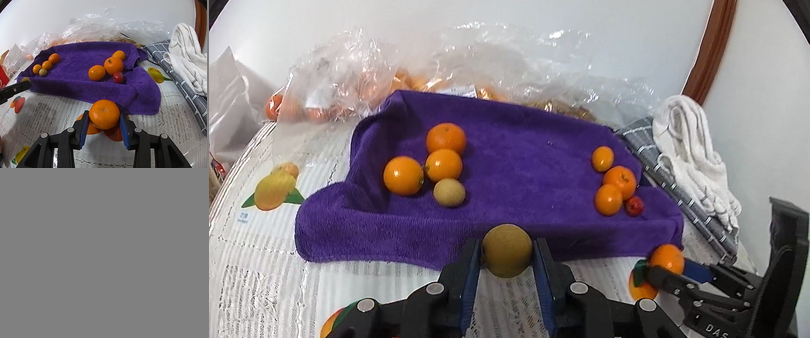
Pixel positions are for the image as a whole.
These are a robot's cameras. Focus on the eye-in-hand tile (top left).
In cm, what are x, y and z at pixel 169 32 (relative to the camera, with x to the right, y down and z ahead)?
(24.0, -19.8, 22.5)

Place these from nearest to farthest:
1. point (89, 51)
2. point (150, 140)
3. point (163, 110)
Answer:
point (150, 140), point (163, 110), point (89, 51)

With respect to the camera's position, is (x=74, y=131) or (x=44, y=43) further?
(x=44, y=43)

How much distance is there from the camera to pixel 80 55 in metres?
0.287

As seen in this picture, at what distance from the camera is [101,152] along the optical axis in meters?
0.093

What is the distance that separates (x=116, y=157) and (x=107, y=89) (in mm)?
99

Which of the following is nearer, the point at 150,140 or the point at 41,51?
the point at 150,140

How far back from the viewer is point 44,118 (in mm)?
132

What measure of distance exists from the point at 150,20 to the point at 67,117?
40.9 cm

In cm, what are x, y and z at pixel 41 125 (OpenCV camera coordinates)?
(-11.4, 7.3, 12.2)

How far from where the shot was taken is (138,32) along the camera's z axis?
252mm

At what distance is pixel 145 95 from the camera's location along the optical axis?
0.398 ft

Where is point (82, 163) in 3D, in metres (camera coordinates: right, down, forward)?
(-0.029, 0.103, 0.081)

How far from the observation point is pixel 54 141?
0.059 m

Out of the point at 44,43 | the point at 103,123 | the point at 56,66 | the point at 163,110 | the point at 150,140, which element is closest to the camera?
the point at 150,140

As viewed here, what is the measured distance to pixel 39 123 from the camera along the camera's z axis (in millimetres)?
123

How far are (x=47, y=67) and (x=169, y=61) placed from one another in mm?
337

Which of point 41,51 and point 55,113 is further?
point 41,51

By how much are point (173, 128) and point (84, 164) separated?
5.80 inches

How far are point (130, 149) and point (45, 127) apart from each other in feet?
0.457

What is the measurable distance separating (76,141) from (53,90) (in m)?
0.133

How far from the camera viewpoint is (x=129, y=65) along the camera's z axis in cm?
19.7

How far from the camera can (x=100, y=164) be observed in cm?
8.0
